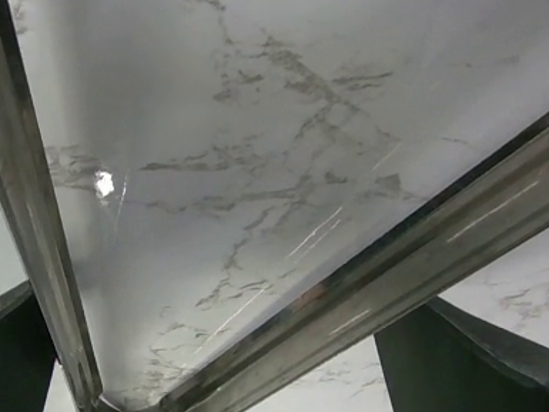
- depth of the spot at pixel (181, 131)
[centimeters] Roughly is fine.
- I'd say 11 cm.
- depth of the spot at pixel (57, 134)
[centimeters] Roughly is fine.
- I'd say 11 cm.
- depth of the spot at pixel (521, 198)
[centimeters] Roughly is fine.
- I'd say 12 cm.
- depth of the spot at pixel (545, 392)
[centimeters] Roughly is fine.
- I'd say 8 cm.
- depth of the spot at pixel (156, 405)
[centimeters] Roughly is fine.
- I'd say 20 cm.
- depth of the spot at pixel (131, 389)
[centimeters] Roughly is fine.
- I'd say 19 cm.
